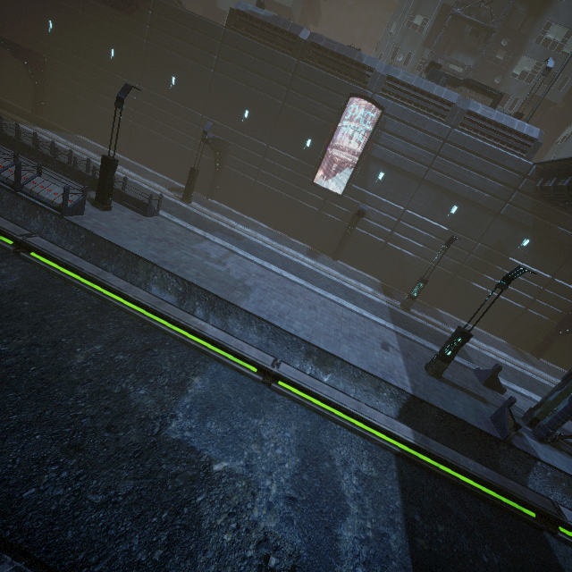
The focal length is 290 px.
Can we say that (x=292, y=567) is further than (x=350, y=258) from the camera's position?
No

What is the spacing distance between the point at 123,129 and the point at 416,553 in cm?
3247

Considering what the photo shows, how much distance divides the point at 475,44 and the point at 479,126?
1586 centimetres

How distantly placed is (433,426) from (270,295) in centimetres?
824

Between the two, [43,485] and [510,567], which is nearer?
[43,485]

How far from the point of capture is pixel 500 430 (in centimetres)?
1080

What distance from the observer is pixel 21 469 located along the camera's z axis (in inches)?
207

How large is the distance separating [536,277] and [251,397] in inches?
947

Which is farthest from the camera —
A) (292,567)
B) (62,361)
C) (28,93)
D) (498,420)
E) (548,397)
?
(28,93)

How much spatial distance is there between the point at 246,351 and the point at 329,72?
2144 cm

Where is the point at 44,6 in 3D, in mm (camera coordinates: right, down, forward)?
(-19759, -22827, 23375)

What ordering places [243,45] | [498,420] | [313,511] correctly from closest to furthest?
1. [313,511]
2. [498,420]
3. [243,45]

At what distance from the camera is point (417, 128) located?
2039 centimetres

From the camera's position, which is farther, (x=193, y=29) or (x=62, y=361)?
(x=193, y=29)

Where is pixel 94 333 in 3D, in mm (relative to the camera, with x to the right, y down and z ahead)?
(-5776, 1441, 8617)

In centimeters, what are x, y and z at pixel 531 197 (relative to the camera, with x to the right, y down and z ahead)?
(1741, -631, 2030)

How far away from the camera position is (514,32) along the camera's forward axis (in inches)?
1106

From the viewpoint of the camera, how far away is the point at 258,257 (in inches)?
670

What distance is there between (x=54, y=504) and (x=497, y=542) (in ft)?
35.9

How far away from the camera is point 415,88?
20.0m

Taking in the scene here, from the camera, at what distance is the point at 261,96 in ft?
71.8

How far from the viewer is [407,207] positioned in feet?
73.0

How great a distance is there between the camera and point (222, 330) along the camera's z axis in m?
10.1
